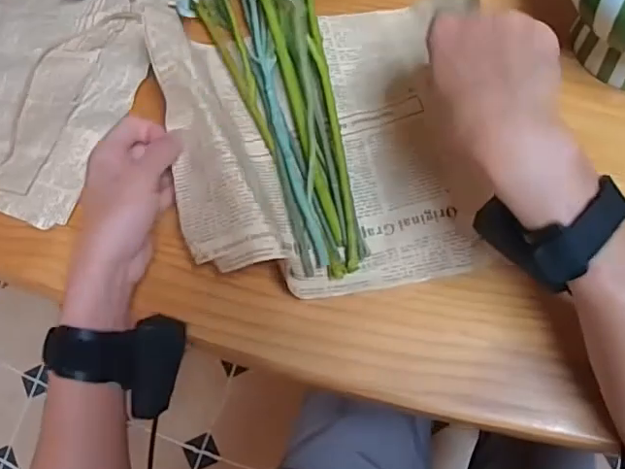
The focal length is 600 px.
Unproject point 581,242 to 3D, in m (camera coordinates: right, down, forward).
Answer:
(0.139, 0.006, 0.288)

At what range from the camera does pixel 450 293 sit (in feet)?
1.391

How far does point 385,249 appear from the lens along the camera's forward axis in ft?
1.436

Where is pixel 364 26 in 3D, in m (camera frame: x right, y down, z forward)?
(0.050, -0.186, 0.518)

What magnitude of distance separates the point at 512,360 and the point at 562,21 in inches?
12.74

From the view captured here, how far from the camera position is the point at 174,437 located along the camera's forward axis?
1128 millimetres

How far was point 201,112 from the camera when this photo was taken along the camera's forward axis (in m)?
0.425

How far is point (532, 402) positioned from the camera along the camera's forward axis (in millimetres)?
388

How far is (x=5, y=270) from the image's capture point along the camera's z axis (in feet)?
1.553

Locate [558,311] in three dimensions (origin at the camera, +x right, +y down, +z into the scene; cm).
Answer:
(17.9, 5.8, 40.7)

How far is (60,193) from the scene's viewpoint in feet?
1.550

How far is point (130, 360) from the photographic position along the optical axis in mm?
381

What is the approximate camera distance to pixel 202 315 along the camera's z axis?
433mm
